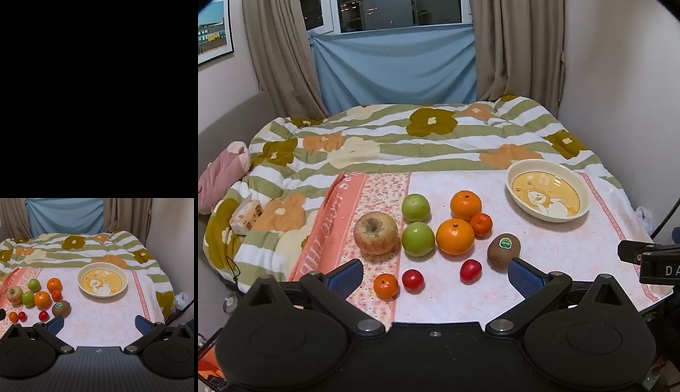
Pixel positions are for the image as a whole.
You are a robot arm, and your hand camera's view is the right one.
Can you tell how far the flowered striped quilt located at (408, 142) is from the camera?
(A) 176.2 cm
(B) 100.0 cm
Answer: (B)
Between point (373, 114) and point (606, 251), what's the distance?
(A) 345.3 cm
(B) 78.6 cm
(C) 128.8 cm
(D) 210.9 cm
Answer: (C)
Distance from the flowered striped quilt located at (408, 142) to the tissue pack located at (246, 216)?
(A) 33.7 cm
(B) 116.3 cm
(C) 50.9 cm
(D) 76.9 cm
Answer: (D)
